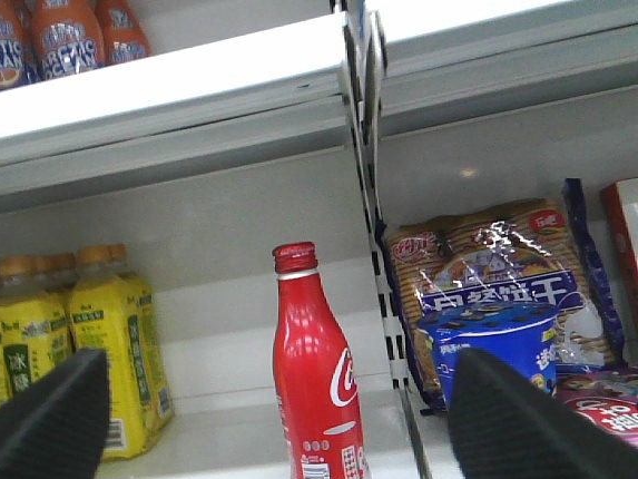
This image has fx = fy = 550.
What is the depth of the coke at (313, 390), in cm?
35.3
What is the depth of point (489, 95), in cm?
45.0
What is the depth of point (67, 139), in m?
0.357
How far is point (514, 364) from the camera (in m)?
0.371
